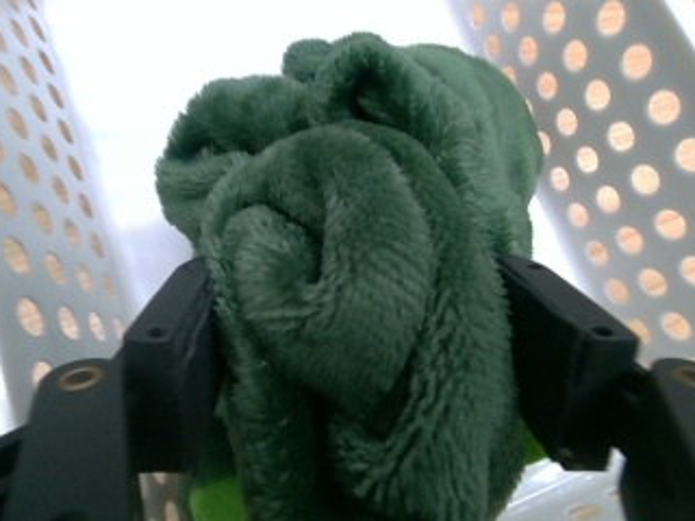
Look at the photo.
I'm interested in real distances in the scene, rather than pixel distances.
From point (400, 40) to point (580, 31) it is 7.1 centimetres.
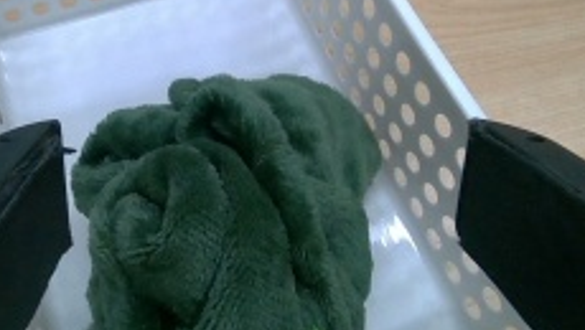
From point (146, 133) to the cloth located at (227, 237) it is 6.0 centimetres.
